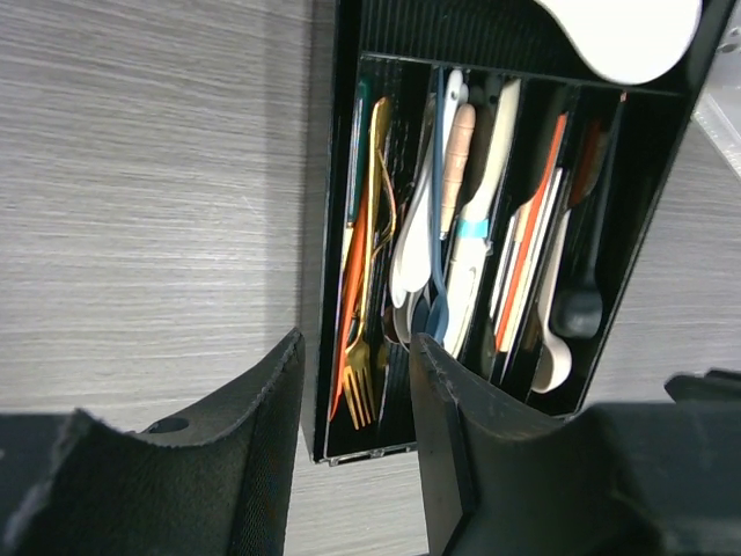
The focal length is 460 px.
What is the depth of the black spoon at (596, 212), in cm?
31.4
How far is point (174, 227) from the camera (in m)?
0.254
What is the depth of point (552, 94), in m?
0.275
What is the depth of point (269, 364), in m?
0.108
